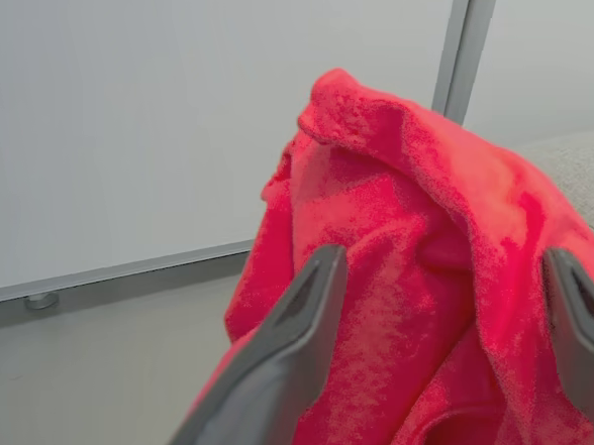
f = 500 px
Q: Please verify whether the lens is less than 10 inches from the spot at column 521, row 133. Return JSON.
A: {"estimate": false}
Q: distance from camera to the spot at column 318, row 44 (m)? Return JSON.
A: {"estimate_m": 0.623}
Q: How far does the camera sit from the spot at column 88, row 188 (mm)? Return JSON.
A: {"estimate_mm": 622}
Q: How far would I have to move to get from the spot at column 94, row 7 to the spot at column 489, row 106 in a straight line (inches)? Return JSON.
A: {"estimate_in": 22.1}
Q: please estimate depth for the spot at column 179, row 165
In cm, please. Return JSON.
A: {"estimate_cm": 64.7}
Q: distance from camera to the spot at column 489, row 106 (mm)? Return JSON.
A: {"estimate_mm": 783}
